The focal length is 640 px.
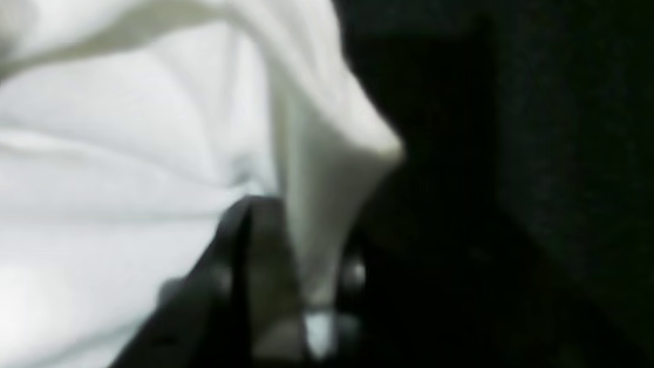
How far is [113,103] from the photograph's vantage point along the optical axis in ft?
0.38

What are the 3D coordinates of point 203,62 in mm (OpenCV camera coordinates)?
(-22, -21, 115)

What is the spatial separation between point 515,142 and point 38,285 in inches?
3.80

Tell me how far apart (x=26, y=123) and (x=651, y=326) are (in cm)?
12.9

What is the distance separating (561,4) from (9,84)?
4.33 inches

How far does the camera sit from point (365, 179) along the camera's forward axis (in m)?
0.11

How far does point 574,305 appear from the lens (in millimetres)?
132

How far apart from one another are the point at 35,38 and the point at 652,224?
4.93 inches

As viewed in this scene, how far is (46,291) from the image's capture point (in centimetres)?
10.9

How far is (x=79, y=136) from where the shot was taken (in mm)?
114

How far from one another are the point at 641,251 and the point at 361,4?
0.253 ft

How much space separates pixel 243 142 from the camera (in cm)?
11.4

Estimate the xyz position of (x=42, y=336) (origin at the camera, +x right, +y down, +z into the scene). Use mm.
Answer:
(-49, 26, 107)

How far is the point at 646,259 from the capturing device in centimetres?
13.5

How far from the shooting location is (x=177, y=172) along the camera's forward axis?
114mm

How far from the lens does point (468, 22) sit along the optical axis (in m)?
0.14

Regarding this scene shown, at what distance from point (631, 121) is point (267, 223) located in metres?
0.08

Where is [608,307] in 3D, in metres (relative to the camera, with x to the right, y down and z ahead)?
(0.058, 0.026, 0.133)
